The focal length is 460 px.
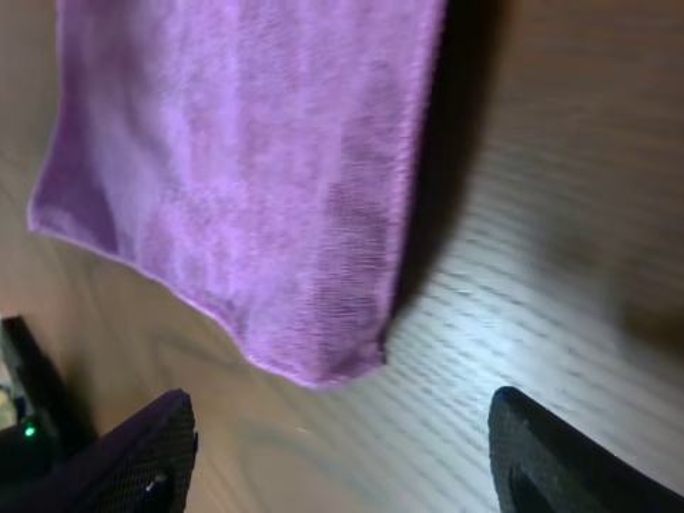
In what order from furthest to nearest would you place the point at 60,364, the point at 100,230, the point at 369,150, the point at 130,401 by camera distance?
the point at 60,364, the point at 130,401, the point at 100,230, the point at 369,150

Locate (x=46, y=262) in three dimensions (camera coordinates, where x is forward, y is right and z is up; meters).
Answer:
(0.438, -0.284, -0.006)

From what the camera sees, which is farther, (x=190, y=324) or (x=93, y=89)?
(x=93, y=89)

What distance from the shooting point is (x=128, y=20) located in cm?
25.1

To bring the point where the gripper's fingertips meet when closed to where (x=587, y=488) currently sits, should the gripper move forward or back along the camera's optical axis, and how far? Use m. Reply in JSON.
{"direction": "back", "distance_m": 0.035}

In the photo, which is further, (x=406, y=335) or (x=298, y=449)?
(x=298, y=449)

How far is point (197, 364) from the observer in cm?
25.2

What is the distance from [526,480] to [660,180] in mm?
68

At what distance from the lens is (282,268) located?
18.2 centimetres

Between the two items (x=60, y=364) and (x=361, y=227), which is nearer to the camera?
(x=361, y=227)

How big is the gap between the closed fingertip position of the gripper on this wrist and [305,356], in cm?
5.6

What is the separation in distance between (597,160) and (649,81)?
1.8cm

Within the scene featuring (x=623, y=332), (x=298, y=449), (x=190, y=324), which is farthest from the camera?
(x=190, y=324)

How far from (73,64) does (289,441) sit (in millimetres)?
286

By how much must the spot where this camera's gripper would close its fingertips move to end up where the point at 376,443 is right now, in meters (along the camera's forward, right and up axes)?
(0.071, 0.014, -0.033)

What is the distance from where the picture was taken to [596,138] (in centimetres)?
10.5

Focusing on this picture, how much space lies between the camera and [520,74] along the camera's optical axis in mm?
115

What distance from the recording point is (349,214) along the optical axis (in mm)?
136

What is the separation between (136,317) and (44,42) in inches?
9.20

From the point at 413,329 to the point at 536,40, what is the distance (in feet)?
0.29

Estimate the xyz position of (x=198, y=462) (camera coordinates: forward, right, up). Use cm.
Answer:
(26.8, -8.3, -12.0)

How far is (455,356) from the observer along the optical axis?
13.9 centimetres

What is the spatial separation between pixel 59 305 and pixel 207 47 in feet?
1.10

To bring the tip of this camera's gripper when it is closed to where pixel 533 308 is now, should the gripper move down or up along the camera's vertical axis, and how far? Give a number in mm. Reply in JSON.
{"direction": "up", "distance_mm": 21}

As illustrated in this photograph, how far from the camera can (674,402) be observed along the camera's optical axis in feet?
0.33

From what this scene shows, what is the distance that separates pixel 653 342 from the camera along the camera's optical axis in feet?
0.34

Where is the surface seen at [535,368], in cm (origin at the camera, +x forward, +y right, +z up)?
(12.2, 5.1, -3.0)
